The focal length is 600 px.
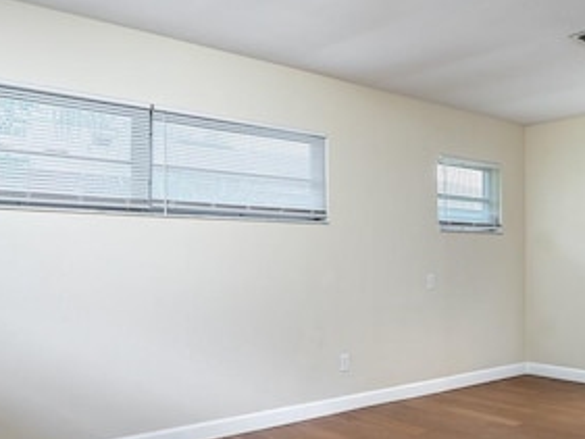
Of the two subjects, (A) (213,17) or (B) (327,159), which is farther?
(B) (327,159)

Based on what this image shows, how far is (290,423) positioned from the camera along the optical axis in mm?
4149

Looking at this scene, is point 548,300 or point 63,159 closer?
point 63,159

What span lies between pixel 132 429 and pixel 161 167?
1570 millimetres

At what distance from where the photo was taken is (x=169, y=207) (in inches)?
148

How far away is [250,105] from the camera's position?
4153 mm

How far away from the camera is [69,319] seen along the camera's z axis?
337 cm

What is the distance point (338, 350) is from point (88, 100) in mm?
2442

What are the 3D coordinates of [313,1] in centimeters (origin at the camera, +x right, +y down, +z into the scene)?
(12, -116, 325)

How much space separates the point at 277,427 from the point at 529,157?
3775 mm

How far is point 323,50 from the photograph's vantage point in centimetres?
402

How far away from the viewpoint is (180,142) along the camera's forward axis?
12.6 ft

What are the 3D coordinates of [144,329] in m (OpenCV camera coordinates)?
(-0.87, 0.66, 3.61)

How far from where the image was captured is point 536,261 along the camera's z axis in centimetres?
590

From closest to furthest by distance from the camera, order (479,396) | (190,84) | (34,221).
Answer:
(34,221) < (190,84) < (479,396)

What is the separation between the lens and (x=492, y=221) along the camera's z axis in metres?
5.76

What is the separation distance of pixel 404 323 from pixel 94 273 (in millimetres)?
2575

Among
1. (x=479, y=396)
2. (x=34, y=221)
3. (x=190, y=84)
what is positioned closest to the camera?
(x=34, y=221)

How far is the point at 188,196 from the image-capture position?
3851 millimetres

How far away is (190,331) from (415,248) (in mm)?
2136

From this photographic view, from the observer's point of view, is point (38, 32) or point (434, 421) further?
point (434, 421)

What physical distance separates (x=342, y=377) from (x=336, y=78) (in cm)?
227

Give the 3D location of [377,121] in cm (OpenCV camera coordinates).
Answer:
(70, -78, 486)
